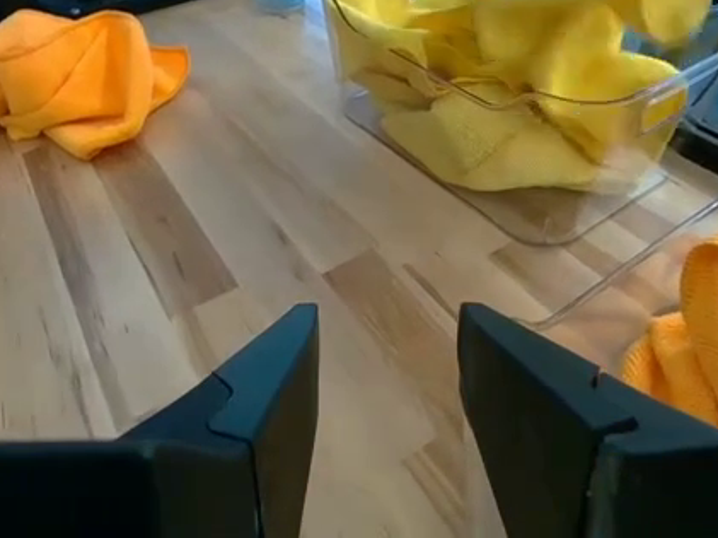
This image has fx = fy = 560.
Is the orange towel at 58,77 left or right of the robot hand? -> Left.
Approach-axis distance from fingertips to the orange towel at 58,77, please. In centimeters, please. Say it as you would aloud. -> Thirty-six centimetres.
